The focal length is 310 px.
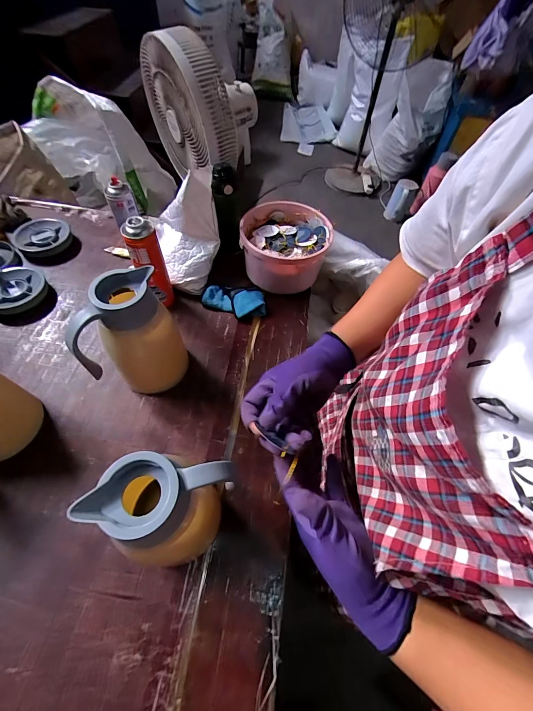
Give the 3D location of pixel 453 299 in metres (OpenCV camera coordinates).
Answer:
(0.145, -0.043, 0.239)

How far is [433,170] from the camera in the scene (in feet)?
6.705

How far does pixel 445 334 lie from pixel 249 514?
1.479 feet

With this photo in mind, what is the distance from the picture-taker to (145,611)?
45.2cm

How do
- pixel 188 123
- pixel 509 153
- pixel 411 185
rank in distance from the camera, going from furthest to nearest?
pixel 411 185 → pixel 188 123 → pixel 509 153

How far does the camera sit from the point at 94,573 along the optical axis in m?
0.472

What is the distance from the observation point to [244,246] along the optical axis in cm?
73.0

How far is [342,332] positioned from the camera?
0.391 m

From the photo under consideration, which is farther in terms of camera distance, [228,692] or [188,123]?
[188,123]

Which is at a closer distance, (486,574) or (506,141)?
(486,574)

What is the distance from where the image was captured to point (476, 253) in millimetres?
221

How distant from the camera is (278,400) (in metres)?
0.346

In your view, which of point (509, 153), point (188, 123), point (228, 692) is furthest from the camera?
point (188, 123)

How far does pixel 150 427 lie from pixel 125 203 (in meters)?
0.583

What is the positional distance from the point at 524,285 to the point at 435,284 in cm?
6.8

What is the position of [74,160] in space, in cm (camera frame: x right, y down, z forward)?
(-101.6, -102.6, 162.8)

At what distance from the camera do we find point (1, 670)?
413 millimetres

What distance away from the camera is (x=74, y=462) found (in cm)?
56.5

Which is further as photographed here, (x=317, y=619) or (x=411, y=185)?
(x=411, y=185)

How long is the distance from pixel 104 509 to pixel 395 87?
2936 mm

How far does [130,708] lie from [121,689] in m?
0.024

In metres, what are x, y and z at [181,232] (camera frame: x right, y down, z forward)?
(-0.209, -0.304, 0.761)

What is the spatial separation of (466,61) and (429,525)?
2.398 metres
